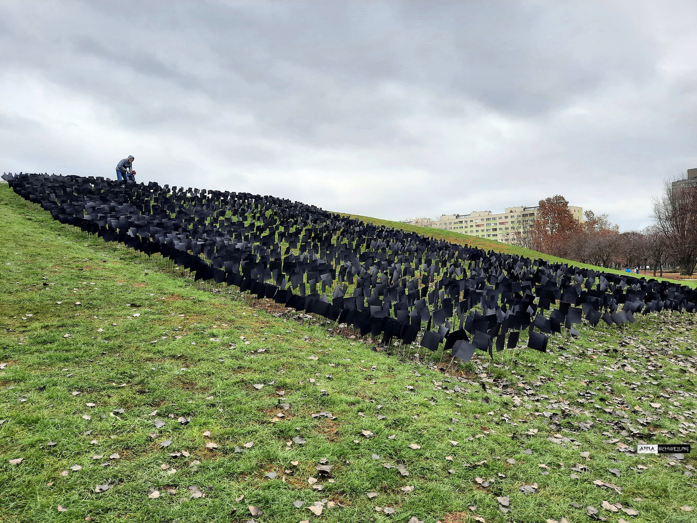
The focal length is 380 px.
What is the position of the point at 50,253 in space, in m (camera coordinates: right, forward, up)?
(-8.40, 10.83, 0.23)

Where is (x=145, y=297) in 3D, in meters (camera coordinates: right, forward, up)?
(-4.49, 8.51, -0.79)

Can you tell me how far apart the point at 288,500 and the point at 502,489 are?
208cm

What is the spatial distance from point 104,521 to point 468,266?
15.8 m

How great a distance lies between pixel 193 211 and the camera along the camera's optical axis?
1830 centimetres

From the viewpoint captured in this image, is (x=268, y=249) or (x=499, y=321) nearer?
(x=499, y=321)

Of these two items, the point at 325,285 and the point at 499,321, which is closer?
the point at 499,321

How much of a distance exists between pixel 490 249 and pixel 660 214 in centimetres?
2405

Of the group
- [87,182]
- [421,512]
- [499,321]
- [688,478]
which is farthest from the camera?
[87,182]

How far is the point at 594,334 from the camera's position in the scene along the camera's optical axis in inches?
392

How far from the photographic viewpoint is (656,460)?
4.48 m

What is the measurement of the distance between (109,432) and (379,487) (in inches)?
111

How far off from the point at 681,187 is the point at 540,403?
152ft

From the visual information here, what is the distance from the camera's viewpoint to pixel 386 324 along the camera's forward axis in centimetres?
737

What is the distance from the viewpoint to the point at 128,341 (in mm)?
6273

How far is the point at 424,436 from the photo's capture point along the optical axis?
4.47 metres

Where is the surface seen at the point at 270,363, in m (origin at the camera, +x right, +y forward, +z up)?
(-1.22, 6.01, -1.59)

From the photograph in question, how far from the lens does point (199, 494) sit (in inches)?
131

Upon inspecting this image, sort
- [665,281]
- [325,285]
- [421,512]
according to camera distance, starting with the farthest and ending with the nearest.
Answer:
[665,281]
[325,285]
[421,512]

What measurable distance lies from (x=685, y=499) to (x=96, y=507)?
5.43 meters

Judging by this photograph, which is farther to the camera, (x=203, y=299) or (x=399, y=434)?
(x=203, y=299)

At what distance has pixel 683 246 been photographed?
35469 mm

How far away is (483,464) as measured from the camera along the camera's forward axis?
161 inches
